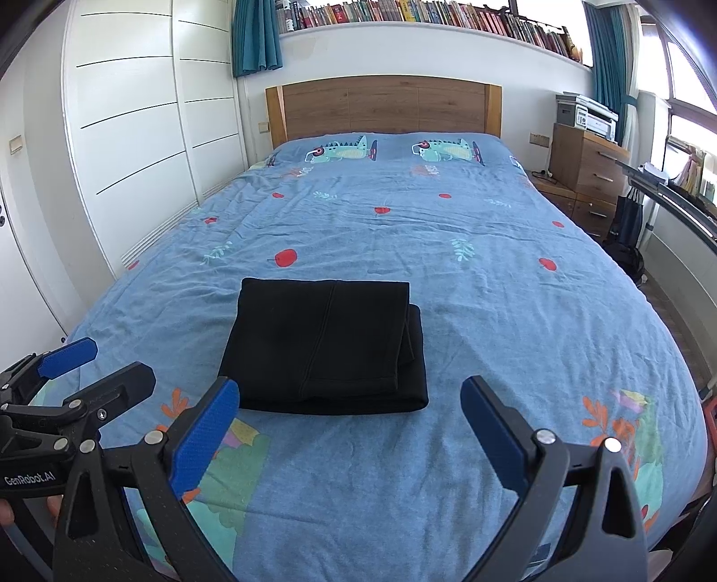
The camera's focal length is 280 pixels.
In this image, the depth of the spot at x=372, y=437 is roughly 10.7 inches.
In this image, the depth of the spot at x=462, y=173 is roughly 40.4 inches.
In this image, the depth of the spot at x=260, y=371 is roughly 11.5 inches.
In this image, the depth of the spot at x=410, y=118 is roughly 57.4 inches.
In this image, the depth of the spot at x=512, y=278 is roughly 17.7 inches.
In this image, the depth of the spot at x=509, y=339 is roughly 13.3 inches.
